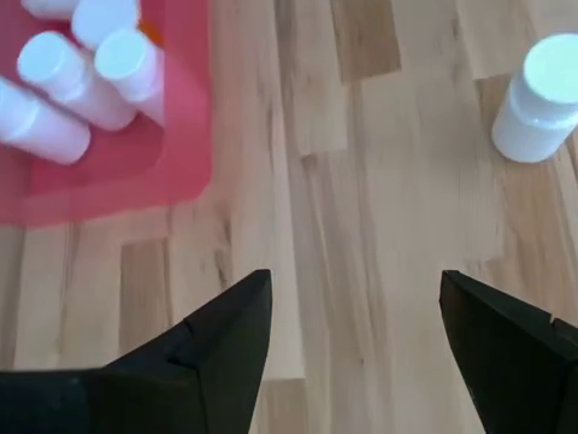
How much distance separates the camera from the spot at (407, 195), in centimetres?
Depth: 24.3 centimetres.
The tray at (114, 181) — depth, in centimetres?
It's 23.1 centimetres away.
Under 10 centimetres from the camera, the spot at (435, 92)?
No.
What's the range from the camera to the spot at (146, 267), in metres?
The camera is 0.289 metres from the spot at (146, 267).
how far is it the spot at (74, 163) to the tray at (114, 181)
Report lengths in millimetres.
It comes to 126 millimetres.
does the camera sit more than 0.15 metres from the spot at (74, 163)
Yes.
